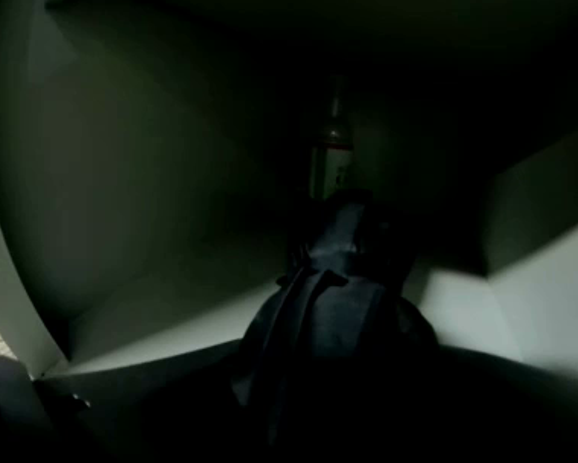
distance from the point at (x=233, y=171) to the point at (x=192, y=150) (centimeters): 5.9
the point at (x=157, y=180) distance from viewpoint (centimeters): 17.5
the point at (x=482, y=245) depth (from camera) (centimeters): 19.5
